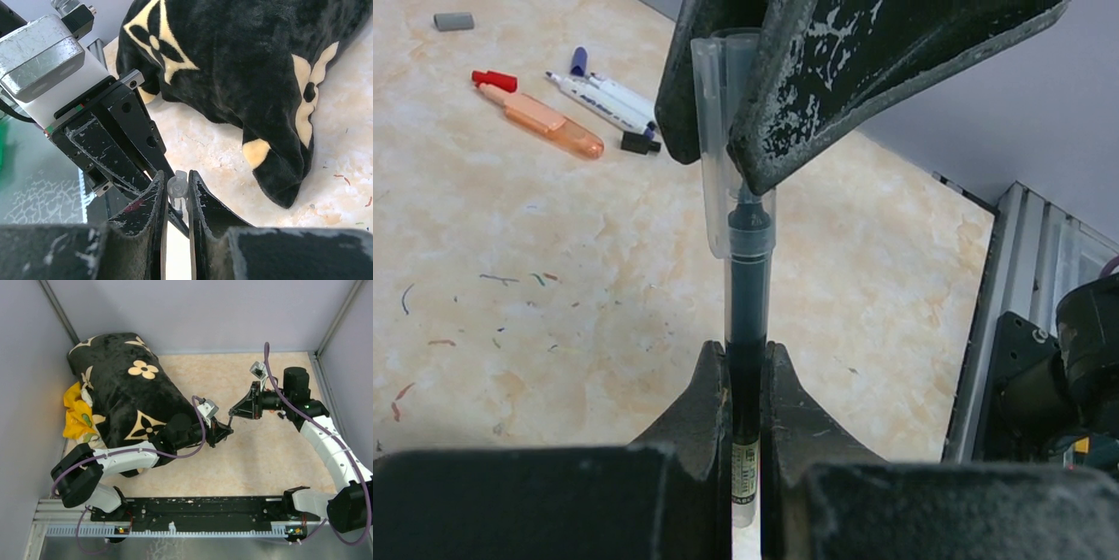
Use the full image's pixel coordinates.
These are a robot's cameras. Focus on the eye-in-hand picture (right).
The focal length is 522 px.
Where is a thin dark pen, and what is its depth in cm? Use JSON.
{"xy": [746, 301], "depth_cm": 11.0}
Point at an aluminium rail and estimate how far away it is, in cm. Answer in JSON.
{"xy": [1013, 301], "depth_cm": 49.8}
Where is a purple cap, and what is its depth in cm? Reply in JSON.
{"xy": [579, 60], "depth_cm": 47.9}
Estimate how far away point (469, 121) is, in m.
0.410
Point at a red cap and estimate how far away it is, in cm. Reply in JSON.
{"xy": [494, 81], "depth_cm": 42.9}
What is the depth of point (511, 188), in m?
0.388
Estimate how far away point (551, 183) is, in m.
0.402
